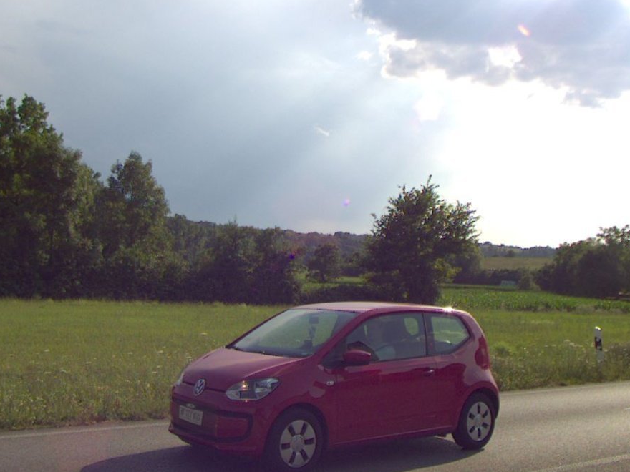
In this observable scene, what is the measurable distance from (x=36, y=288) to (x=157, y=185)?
12154 mm

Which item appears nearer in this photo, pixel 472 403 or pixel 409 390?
pixel 409 390

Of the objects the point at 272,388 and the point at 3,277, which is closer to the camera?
the point at 272,388

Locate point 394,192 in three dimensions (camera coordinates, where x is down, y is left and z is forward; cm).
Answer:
(-303, -575, 5396)

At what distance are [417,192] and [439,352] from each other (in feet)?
155

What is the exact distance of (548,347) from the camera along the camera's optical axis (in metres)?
17.6

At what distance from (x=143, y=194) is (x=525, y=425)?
4100 cm

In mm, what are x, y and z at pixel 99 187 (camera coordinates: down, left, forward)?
(-3367, 15244, 48928)

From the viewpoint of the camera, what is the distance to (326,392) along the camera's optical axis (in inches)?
246

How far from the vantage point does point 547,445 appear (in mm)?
7398

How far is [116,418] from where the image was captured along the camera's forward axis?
785 centimetres

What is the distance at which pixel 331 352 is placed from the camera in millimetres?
6626

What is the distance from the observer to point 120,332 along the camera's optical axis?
609 inches

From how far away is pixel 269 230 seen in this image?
47.4 meters

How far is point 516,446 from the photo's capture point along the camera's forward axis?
7.37 metres

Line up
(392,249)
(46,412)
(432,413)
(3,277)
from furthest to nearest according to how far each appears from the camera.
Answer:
1. (392,249)
2. (3,277)
3. (46,412)
4. (432,413)

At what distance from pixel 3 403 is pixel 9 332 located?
24.4 ft

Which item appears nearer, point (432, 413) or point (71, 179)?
point (432, 413)

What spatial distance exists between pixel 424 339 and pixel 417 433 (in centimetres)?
98

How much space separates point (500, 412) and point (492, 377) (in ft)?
1.39

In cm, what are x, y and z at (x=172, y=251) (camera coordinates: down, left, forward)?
(97, 942, 4593)

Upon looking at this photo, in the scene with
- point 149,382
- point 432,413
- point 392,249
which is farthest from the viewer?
point 392,249

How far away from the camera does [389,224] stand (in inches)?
2142
